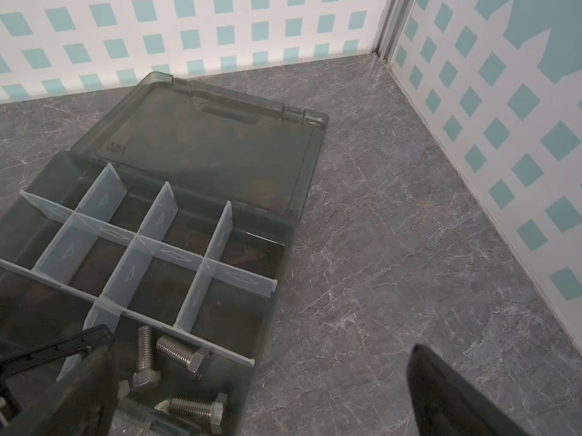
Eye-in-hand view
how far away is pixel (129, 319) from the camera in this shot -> The camera is 30.0 centimeters from pixel (129, 319).
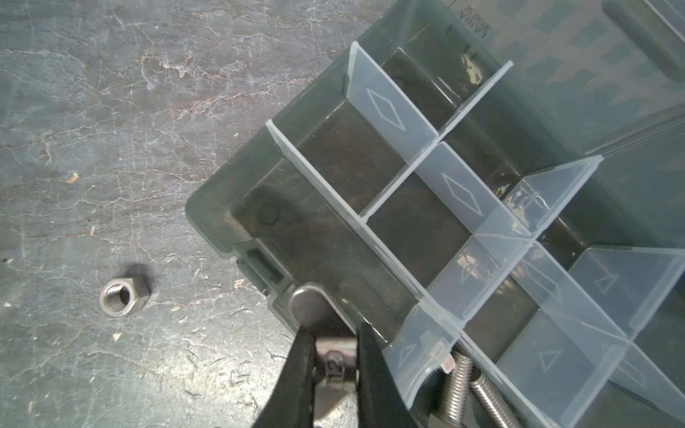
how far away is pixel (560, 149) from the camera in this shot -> The camera is 15.5 centimeters from pixel (560, 149).
